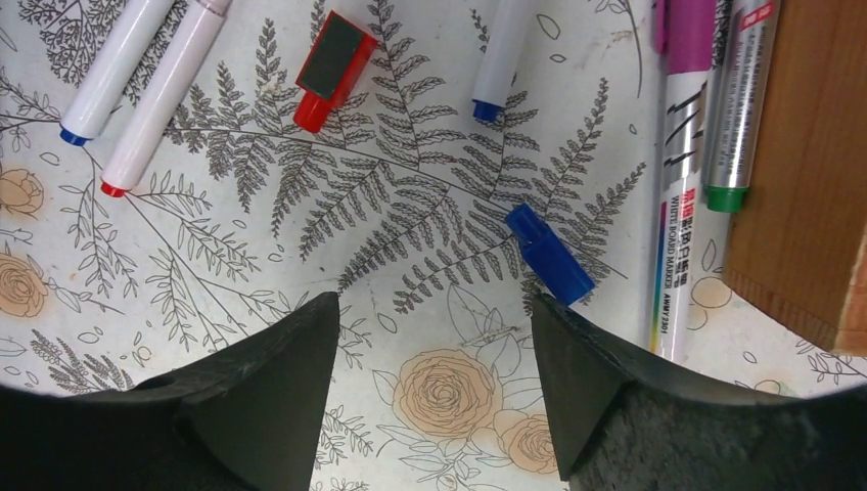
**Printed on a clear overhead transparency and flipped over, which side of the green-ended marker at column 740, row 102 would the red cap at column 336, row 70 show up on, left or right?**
Right

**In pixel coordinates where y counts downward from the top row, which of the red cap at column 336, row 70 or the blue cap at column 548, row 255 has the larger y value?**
The blue cap

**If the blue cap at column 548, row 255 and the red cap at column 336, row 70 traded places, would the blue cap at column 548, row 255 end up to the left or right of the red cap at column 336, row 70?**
Left

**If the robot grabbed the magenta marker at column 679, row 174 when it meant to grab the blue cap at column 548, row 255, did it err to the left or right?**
Right

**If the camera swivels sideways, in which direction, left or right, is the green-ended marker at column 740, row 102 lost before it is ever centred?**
Left

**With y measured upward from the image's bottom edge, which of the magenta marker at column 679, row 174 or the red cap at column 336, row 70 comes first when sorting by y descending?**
The red cap

